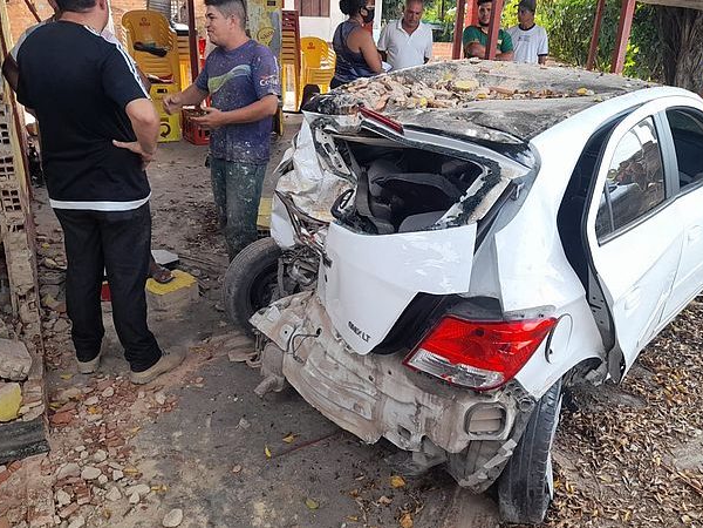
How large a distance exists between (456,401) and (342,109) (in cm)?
163

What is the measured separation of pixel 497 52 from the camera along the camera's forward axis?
7.10 metres

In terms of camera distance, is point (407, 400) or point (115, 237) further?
point (115, 237)

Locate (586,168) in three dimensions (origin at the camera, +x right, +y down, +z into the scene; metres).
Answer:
(0.98, -0.40, 2.50)

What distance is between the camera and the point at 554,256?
227 centimetres

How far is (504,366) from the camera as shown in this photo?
2148mm

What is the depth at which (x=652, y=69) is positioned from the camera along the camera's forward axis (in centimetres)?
1052

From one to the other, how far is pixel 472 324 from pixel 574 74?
2.38 m

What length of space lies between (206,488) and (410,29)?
5258 millimetres

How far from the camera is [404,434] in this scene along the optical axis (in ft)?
7.87

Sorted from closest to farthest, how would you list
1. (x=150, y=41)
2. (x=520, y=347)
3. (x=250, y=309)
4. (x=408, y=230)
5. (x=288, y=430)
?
1. (x=520, y=347)
2. (x=408, y=230)
3. (x=288, y=430)
4. (x=250, y=309)
5. (x=150, y=41)

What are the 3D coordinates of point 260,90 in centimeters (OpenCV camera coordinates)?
(-59, -112, 395)

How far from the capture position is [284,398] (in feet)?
11.1

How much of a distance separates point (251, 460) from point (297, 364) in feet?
1.91

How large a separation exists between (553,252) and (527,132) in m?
0.52

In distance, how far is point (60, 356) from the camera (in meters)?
3.70

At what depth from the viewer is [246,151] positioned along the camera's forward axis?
409 cm

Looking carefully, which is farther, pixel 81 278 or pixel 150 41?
pixel 150 41

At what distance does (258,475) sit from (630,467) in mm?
1832

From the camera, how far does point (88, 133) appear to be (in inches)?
118

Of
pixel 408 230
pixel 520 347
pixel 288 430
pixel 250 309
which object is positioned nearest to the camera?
pixel 520 347

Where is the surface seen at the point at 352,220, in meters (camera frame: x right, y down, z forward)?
(0.00, -0.20, 2.70)
